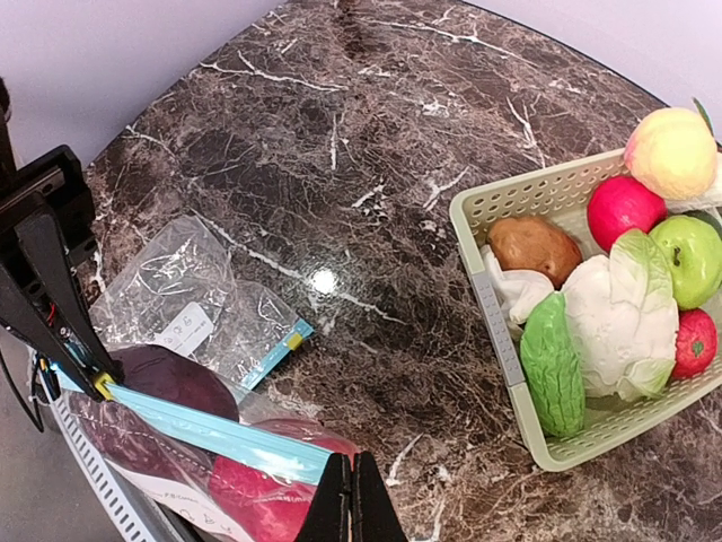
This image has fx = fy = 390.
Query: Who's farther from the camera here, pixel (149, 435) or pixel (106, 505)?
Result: Pixel (106, 505)
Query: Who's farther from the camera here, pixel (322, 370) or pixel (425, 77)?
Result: Pixel (425, 77)
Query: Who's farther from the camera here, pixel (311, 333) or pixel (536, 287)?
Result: Pixel (311, 333)
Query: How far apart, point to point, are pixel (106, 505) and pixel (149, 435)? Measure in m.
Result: ~0.310 meters
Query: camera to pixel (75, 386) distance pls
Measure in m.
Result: ~0.144 meters
